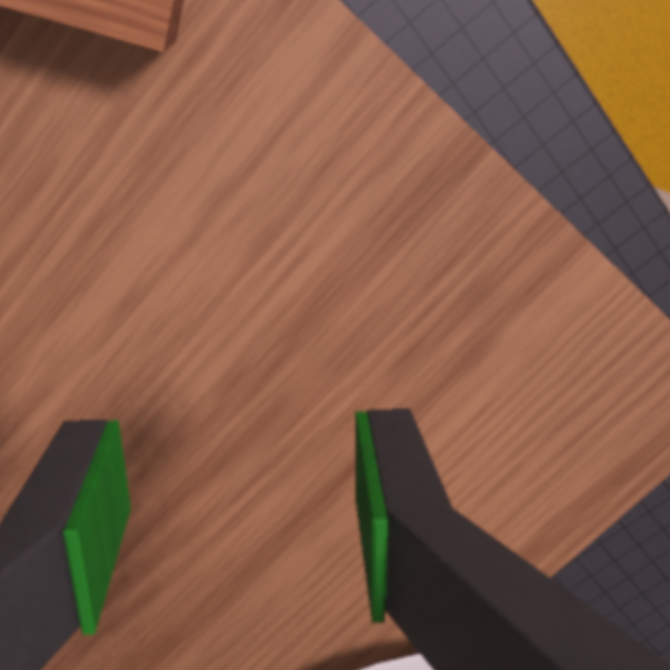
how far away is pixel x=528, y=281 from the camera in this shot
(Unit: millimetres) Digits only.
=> 264
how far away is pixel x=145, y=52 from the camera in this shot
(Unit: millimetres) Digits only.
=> 225
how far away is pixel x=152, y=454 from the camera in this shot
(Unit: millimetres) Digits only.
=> 274
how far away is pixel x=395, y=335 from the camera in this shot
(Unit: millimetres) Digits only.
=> 266
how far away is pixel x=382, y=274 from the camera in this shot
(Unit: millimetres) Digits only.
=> 257
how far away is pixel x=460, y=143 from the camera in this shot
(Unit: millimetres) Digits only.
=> 244
